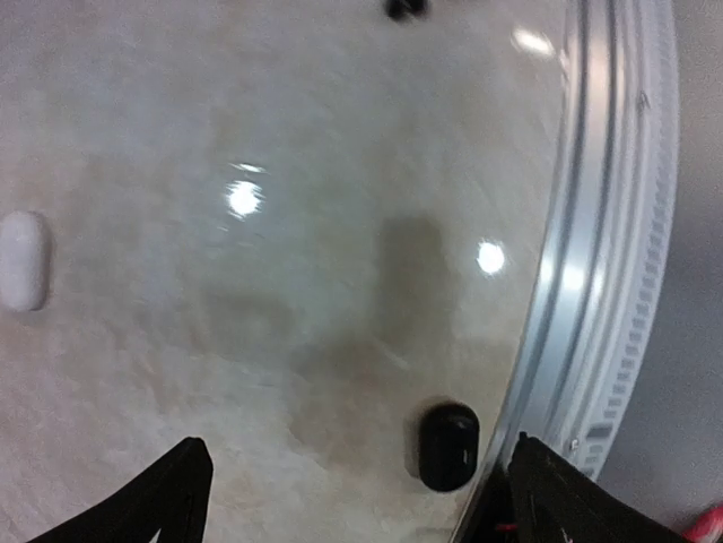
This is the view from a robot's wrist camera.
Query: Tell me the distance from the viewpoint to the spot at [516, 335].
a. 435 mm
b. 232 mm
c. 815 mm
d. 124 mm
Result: b
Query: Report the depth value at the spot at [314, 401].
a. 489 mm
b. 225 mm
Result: b
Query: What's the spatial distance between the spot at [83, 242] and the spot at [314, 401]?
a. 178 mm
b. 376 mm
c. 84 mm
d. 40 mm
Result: a
